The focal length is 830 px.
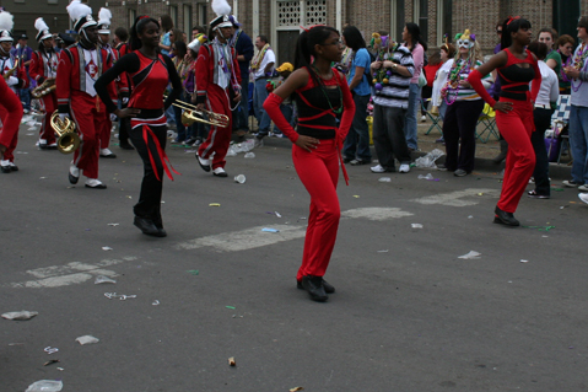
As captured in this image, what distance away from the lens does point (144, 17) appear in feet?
28.8

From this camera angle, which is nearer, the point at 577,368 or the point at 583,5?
the point at 577,368

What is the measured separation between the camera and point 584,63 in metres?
10.00

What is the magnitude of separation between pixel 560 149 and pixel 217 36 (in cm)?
544

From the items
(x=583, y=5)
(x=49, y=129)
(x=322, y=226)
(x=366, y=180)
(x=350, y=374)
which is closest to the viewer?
(x=350, y=374)

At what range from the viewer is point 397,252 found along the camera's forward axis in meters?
7.38

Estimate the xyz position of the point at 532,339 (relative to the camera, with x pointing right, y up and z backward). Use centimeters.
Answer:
(145, -87, -505)

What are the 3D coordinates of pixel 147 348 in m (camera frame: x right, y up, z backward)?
(-0.85, -0.89, -5.00)

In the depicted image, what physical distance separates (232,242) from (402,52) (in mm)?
5481

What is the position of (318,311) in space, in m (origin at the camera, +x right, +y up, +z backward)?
(0.17, -0.78, -5.70)

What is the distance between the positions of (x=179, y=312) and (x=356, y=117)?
24.8 ft

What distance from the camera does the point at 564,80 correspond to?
13074mm

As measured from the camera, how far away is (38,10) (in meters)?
64.8

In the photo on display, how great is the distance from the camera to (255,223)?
870 centimetres

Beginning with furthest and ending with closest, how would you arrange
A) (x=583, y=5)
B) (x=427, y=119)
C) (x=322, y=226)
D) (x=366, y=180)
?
(x=583, y=5)
(x=427, y=119)
(x=366, y=180)
(x=322, y=226)

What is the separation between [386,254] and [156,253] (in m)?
2.01

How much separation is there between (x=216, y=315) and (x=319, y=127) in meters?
1.57

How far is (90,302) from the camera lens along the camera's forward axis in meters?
5.93

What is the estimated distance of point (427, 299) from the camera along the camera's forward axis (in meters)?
5.94

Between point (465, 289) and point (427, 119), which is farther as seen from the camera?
point (427, 119)

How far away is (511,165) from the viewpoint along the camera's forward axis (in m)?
8.45

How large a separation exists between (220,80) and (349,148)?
8.89 ft

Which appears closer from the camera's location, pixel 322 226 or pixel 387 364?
pixel 387 364
